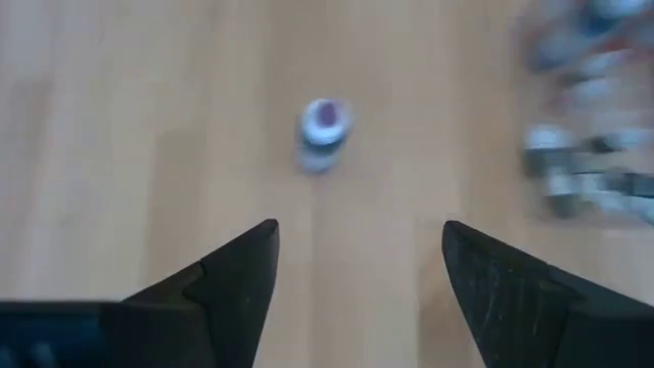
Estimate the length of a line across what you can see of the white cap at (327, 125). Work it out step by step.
Real size ≈ 2.9 cm
Opposite edges: (327, 98), (327, 143)
Size in the image = 143 - 98 = 45 px
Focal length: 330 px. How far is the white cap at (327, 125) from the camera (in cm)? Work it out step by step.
Distance = focal length × real size / size in the image = 330 × 2.9 / 45 = 21.3 cm
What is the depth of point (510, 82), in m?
0.330
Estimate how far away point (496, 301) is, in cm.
7.8
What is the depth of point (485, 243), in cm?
8.5
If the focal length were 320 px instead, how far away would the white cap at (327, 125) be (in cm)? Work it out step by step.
Distance = focal length × real size / size in the image = 320 × 2.9 / 45 = 20.6 cm
